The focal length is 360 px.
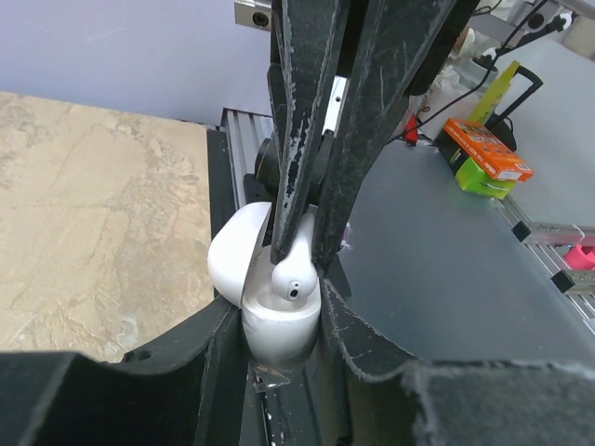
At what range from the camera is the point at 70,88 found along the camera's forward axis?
568 mm

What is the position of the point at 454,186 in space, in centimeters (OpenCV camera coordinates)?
(30.5, -8.0, 73.0)

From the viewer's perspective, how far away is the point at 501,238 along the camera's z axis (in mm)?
646

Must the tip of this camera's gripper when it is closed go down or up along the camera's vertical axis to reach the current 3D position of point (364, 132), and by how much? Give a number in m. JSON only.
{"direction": "up", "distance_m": 0.047}

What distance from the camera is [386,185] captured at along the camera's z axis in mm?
646

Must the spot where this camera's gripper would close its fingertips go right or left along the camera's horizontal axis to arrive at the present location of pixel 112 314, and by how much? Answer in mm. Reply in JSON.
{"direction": "left", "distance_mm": 172}

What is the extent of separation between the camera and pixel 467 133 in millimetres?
747

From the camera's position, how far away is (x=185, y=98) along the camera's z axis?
24.63 inches

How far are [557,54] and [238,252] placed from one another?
8.463 feet

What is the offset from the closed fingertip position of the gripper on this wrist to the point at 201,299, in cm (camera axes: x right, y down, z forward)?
(-9.9, 5.3, 23.3)

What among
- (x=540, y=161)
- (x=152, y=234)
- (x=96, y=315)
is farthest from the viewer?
(x=540, y=161)

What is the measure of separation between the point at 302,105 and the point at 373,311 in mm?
378

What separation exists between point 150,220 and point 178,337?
38.4 centimetres

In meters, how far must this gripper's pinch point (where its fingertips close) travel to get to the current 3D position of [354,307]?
0.30

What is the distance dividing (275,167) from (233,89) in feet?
1.08

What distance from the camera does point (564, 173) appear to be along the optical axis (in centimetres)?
182.6

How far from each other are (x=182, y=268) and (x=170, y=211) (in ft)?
0.30

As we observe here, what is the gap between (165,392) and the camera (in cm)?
4.7

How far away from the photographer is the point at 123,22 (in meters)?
0.52

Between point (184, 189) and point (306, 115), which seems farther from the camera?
point (184, 189)

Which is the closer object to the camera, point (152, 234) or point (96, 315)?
point (96, 315)

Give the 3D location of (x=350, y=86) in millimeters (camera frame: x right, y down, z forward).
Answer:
(11, -33, 86)

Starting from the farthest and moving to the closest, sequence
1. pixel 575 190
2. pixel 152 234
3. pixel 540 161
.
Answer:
pixel 540 161 → pixel 575 190 → pixel 152 234

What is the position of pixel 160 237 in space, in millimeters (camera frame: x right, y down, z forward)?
(-167, 13, 421)

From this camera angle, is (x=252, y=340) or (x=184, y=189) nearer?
(x=252, y=340)

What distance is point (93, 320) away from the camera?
33.0 cm

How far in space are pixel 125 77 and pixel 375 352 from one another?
643mm
